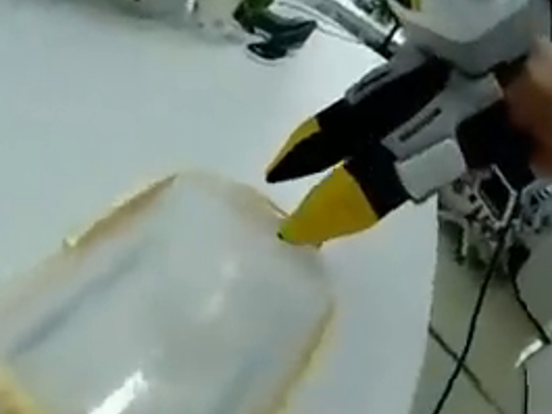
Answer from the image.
[INFO] distance camera to the spot at pixel x=26, y=377: 17.4 cm.
[INFO] depth at the spot at pixel x=457, y=207: 302.7 cm.
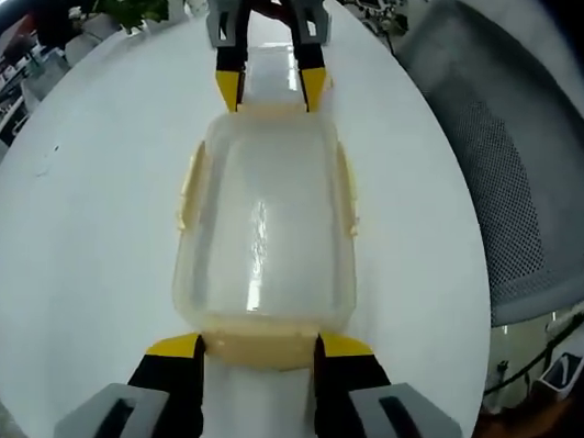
[INFO] distance camera to the spot at pixel x=99, y=380: 11.0 cm.
[INFO] depth at the spot at pixel x=226, y=148: 17.8 cm.
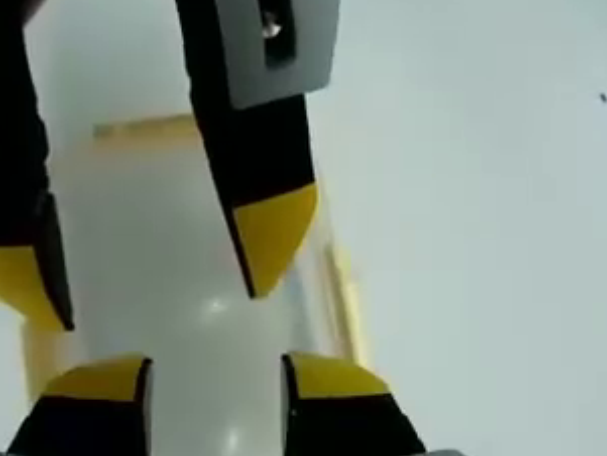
[INFO] distance camera to the spot at pixel x=228, y=208: 9.7 cm.
[INFO] depth at the spot at pixel x=410, y=206: 25.2 cm.
